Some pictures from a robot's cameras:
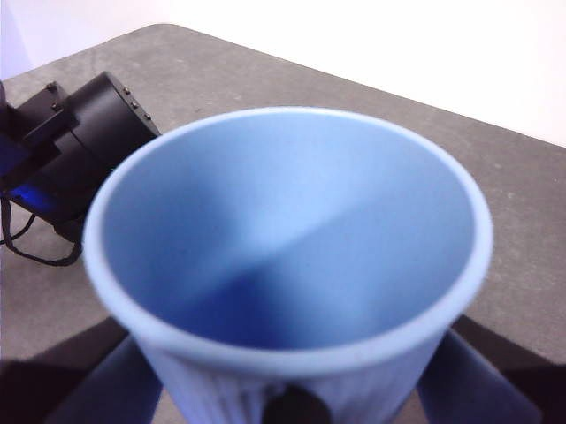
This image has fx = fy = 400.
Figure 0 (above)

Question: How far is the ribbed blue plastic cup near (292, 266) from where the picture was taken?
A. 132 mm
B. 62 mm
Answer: A

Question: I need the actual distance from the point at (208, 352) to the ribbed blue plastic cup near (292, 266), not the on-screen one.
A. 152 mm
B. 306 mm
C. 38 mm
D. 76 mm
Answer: D

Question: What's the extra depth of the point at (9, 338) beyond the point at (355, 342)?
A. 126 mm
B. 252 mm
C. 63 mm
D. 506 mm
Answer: B

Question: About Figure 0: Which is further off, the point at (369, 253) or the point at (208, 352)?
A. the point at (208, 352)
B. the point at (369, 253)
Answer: B

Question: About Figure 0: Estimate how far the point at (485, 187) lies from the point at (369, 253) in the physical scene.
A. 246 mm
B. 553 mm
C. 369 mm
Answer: B

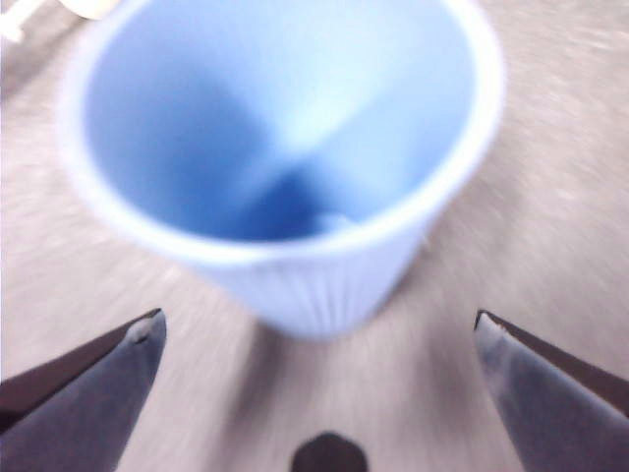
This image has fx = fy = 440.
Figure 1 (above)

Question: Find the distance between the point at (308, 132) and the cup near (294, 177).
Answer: 22 mm.

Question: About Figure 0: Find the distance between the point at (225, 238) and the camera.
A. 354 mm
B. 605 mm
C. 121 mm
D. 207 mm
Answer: C

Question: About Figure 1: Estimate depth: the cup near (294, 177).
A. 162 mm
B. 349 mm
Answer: A

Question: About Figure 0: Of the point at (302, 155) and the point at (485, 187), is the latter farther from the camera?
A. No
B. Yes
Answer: B

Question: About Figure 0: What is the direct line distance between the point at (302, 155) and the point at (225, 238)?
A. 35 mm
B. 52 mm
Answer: A

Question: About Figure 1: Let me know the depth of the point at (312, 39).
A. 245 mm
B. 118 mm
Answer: B

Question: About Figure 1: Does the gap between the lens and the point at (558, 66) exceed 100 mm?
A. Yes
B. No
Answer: A

